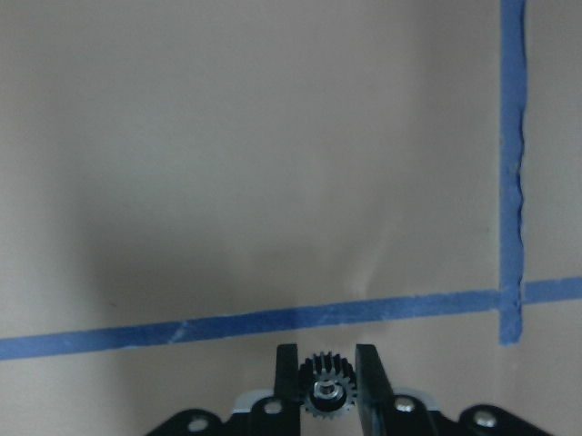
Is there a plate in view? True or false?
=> false
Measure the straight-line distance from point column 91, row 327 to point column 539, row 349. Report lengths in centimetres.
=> about 19.1 cm
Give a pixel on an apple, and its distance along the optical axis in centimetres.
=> I can't see the apple here.
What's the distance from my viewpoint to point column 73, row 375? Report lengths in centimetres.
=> about 18.3 cm
